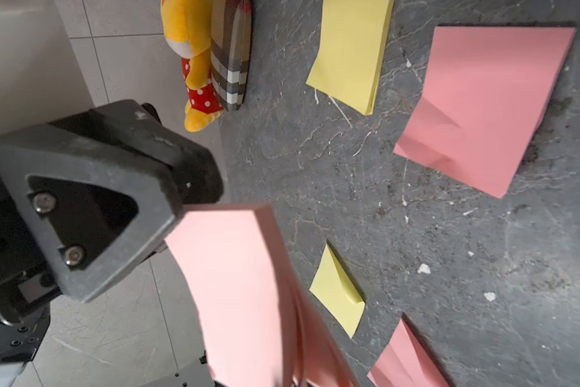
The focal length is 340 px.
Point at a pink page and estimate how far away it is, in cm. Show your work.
Position in the image: (492, 68)
Edge pixels: (426, 71), (542, 115)
Apparent size = √((542 - 426)² + (115 - 71)²) = 124 px
True size ≈ 7.4 cm
Depth = focal length · true size / apparent size = 340 · 7.4 / 124 = 20.3 cm
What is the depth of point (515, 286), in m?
0.205
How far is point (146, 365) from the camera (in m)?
0.795
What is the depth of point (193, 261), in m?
0.111
